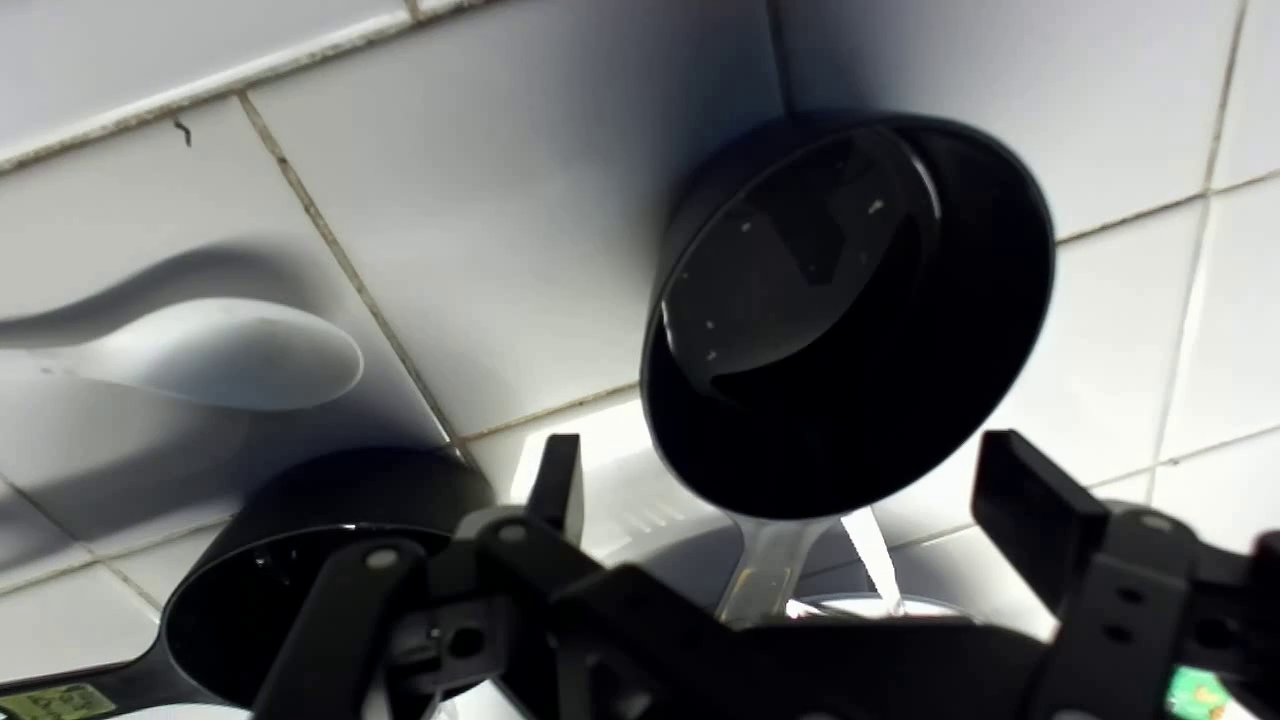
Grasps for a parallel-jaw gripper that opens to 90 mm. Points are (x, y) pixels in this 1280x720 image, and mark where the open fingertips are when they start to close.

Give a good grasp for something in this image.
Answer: [[584, 285], [688, 272]]

